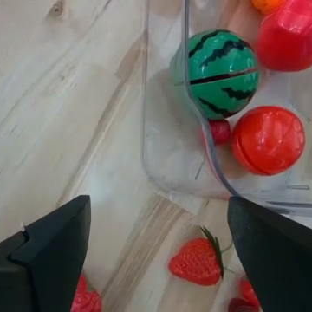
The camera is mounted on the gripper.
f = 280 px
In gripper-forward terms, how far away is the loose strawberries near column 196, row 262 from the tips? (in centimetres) Around 6.3cm forward.
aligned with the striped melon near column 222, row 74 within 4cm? no
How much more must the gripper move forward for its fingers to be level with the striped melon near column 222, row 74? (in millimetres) 93mm more.
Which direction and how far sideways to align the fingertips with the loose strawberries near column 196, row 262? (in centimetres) Estimate: 3.2cm right.
